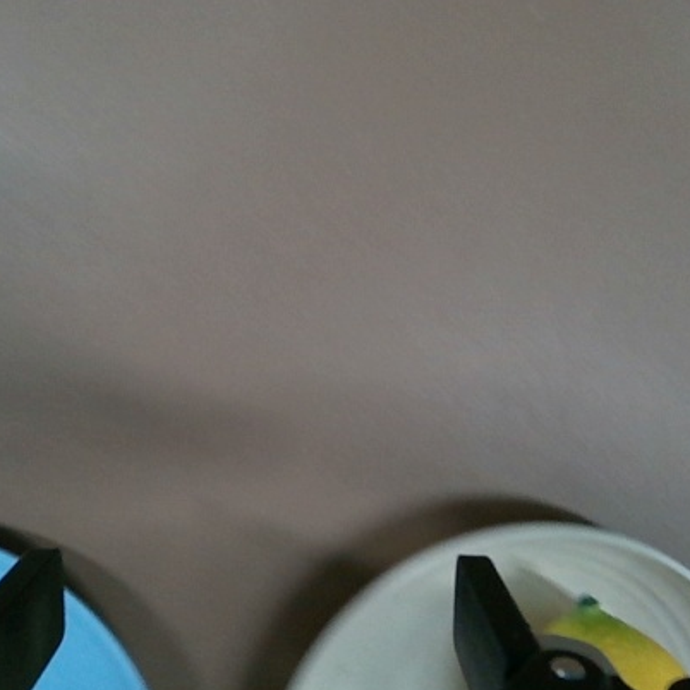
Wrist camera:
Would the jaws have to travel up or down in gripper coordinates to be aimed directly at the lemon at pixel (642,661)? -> down
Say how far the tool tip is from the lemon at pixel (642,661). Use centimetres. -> 15.6
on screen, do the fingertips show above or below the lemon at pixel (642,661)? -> above
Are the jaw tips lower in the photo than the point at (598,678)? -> no
